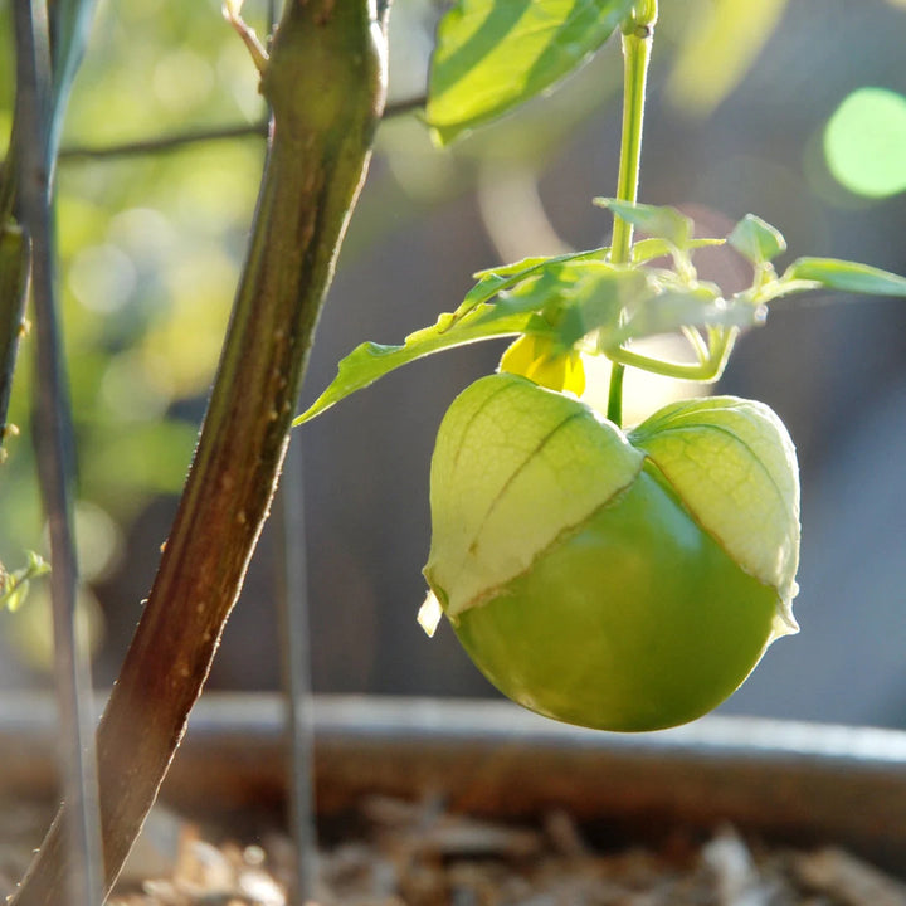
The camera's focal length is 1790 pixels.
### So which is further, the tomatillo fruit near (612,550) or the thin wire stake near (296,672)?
thin wire stake

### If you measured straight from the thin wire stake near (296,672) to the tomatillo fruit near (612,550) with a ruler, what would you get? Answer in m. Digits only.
0.112

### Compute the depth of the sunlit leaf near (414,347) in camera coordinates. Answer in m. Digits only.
0.214

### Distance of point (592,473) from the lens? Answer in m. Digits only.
0.224

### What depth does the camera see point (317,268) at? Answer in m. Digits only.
0.218

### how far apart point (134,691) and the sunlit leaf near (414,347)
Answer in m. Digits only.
0.055

